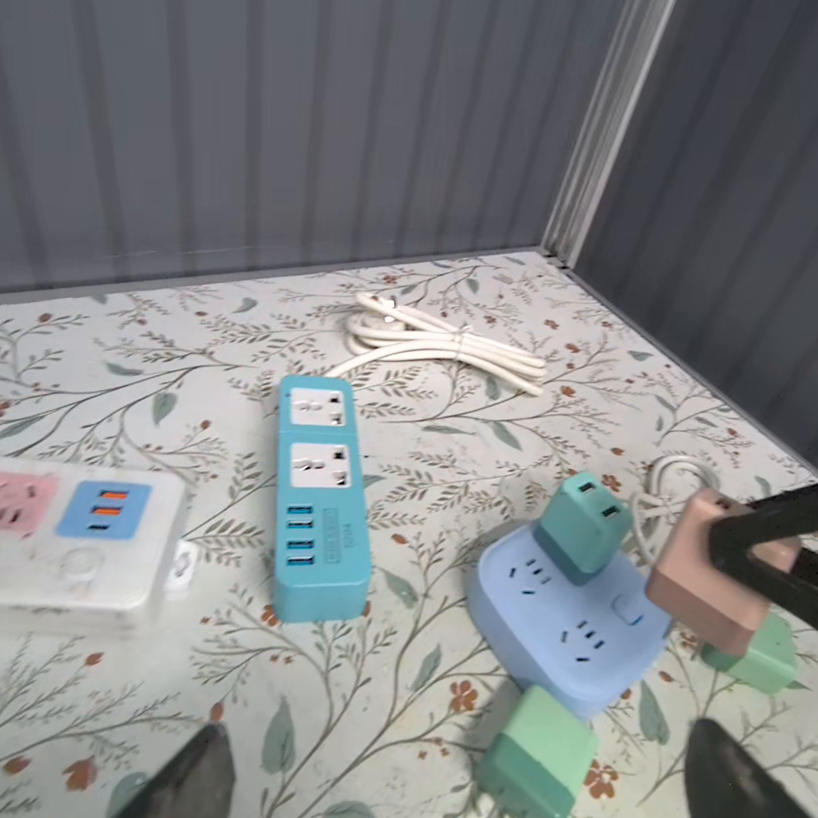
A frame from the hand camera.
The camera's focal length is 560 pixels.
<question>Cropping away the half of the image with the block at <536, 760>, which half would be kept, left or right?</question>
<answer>left</answer>
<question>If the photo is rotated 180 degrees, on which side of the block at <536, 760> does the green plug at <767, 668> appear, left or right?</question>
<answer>left</answer>
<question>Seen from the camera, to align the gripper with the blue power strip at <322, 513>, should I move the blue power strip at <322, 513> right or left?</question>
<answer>right</answer>
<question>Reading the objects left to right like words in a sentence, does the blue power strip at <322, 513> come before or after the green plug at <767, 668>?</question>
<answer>before</answer>
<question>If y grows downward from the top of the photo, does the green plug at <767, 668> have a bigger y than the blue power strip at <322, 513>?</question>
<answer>yes</answer>
